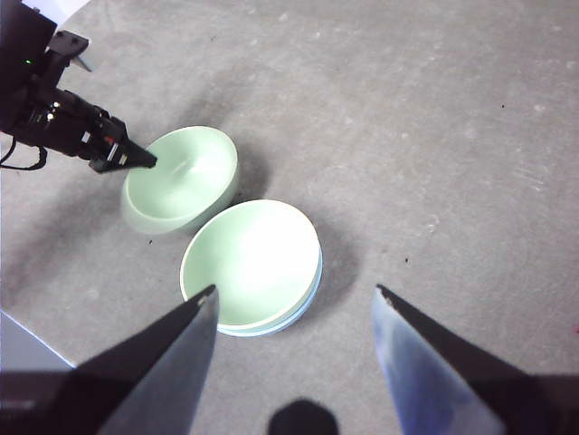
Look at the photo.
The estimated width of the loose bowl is 5 inches.
